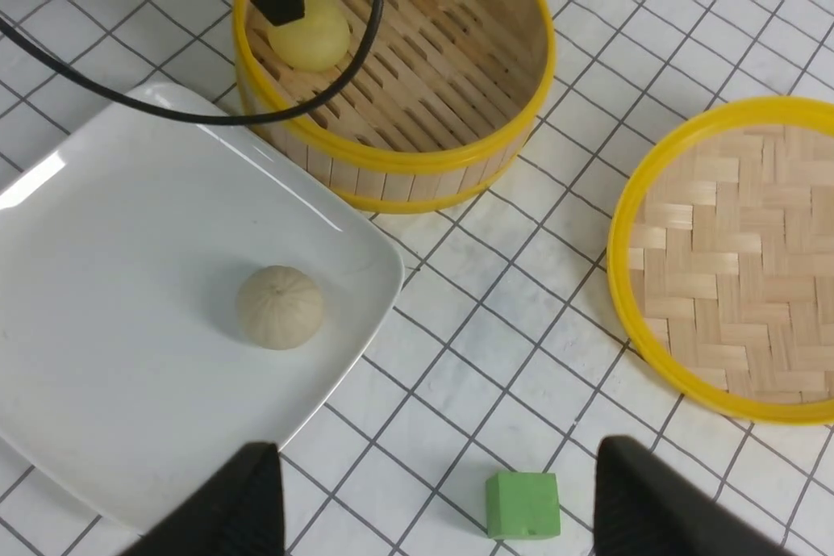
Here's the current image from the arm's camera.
[request] Standing equally far from each, which of the plate near (64, 303) or the green cube near (523, 505) would call for the shorter focal length to fill the shot?
[reply] the plate
[request] Of the two sideways gaps around the plate near (64, 303), is the gap to the left border the smaller one?
[reply] yes
[request] Which image direction, right or left, takes a centred tool away from the plate near (64, 303)?
[reply] right
